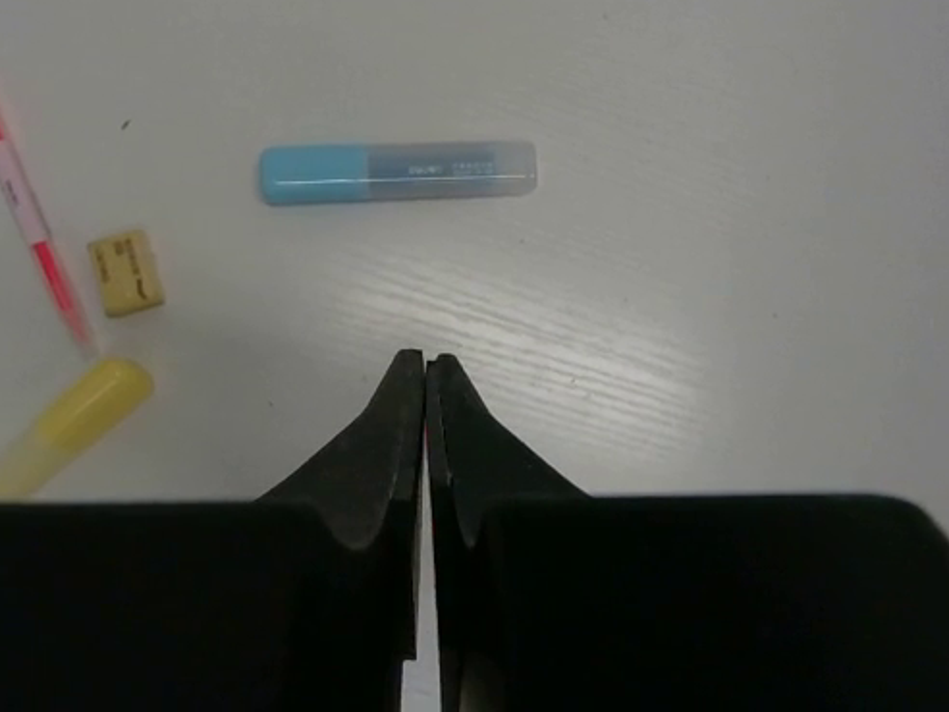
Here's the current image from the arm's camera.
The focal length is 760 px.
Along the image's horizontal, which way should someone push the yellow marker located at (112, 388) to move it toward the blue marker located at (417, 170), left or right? right
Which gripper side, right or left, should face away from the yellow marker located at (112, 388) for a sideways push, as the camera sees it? right
